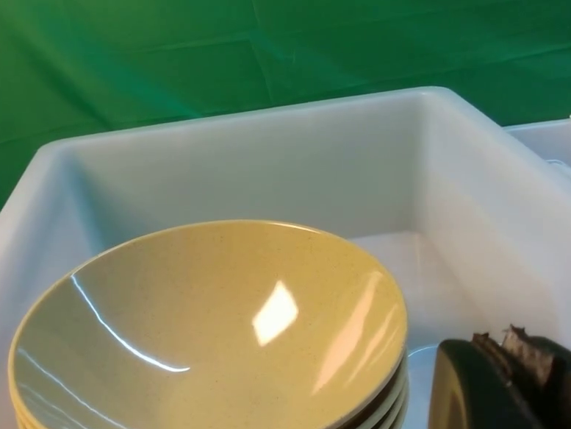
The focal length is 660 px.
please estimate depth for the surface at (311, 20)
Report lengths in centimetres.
Around 65.3 centimetres.
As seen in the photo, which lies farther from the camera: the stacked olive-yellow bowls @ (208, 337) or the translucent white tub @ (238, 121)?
The translucent white tub.
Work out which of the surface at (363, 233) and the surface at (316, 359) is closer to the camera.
The surface at (316, 359).
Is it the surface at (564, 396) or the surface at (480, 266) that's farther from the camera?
The surface at (480, 266).
